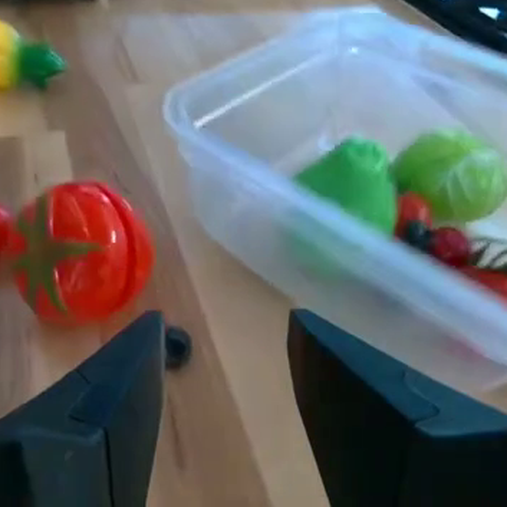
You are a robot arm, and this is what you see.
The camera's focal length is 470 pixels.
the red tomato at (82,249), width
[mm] About 50 mm, judging by the image.
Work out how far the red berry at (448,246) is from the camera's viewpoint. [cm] Depth: 20.2 cm.
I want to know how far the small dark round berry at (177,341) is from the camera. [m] About 0.177 m.
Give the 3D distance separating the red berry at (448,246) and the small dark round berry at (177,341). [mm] Around 126 mm.
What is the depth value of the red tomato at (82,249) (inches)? I'd say 6.3 in.
